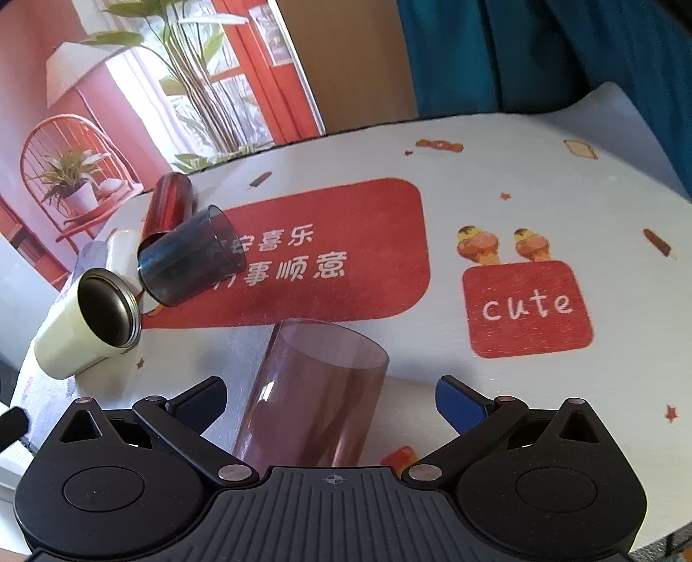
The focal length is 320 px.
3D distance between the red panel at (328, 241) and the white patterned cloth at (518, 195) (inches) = 7.5
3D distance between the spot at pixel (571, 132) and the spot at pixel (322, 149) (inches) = 13.9
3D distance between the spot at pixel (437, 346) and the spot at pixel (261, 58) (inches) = 25.2
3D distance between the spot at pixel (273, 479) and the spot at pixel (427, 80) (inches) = 18.8
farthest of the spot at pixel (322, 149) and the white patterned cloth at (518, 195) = spot at pixel (322, 149)
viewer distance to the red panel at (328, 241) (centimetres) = 29.5
